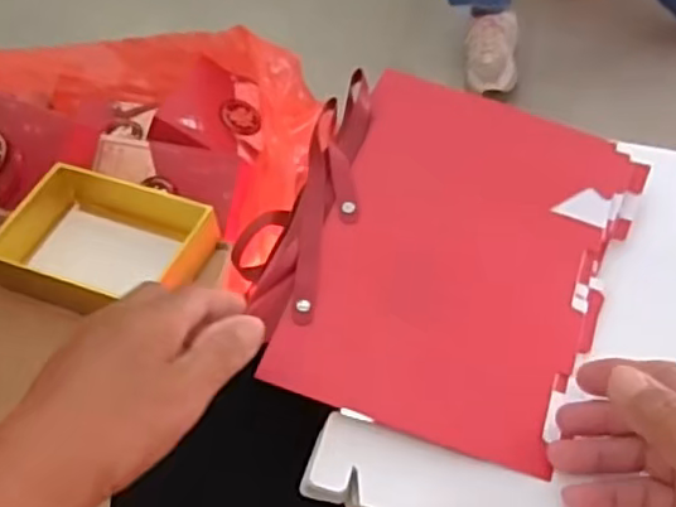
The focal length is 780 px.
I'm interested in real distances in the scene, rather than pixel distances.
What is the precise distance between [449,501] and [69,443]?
196 mm

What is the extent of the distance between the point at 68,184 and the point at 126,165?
0.120 meters

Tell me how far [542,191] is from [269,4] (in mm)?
1049

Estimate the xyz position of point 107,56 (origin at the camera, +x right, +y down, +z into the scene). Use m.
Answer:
(-0.308, -0.264, 1.048)

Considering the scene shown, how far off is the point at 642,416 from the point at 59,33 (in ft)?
4.671

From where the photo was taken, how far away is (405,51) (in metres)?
1.459

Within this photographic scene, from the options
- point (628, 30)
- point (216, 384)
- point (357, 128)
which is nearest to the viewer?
point (216, 384)

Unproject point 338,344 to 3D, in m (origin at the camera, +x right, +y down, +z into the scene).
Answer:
(0.000, 0.052, 0.442)

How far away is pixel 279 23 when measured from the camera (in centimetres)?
140.8

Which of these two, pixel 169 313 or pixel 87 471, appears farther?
pixel 169 313

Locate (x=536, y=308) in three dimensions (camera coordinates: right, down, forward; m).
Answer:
(0.118, 0.033, 0.461)

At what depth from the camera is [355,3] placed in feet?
4.858

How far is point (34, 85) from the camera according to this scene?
1049 millimetres

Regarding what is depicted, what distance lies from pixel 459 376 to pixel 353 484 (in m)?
0.087

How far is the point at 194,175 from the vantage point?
2.869ft

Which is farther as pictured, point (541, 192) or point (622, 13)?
point (622, 13)

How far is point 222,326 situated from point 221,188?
0.510 m

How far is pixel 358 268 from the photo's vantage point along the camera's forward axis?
0.468m

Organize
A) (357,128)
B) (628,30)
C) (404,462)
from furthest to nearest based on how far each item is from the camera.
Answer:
(628,30) → (357,128) → (404,462)

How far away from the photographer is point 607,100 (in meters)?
1.387

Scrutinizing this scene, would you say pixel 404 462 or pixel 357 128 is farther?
pixel 357 128

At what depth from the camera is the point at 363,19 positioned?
1465mm

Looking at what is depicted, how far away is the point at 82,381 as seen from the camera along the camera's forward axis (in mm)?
319
